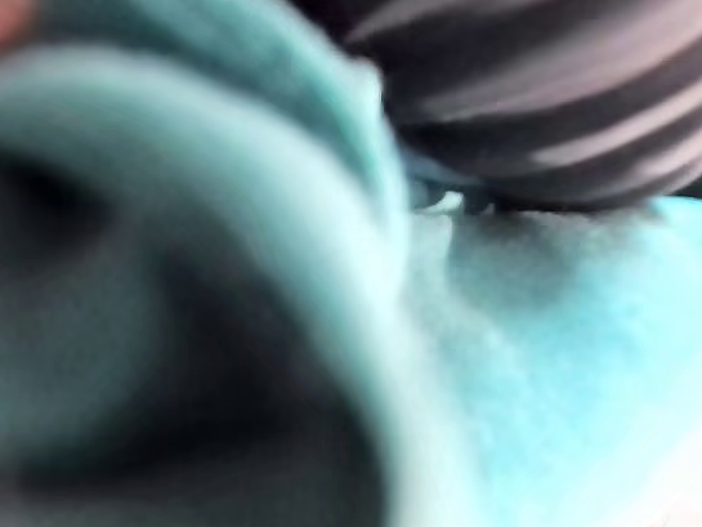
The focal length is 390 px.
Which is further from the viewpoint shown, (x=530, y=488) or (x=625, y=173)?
(x=625, y=173)

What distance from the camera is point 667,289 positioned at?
0.287 ft

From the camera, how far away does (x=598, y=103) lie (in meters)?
0.07

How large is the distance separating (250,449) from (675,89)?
0.10m

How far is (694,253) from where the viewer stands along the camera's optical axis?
0.10 metres

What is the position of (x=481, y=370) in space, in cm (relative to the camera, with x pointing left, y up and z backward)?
(-2.2, -1.9, -6.8)

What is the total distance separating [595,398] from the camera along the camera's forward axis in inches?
2.81

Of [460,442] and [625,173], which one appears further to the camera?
[625,173]

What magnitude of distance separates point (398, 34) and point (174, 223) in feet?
0.16

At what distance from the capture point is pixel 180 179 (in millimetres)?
56

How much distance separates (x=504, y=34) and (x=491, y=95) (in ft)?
0.04

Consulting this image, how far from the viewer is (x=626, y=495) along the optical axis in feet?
0.22

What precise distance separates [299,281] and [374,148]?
24 mm

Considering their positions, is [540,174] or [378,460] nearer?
[378,460]

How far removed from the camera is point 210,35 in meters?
0.06

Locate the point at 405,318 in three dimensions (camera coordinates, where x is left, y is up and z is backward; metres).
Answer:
(-0.008, -0.009, -0.062)

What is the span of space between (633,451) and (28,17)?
12.0 cm

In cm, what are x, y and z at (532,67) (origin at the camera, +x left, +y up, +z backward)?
(-3.4, 3.7, -7.4)

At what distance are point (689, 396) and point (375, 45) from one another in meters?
0.09

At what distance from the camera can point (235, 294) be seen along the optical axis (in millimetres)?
58

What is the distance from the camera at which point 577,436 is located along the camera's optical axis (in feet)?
0.22
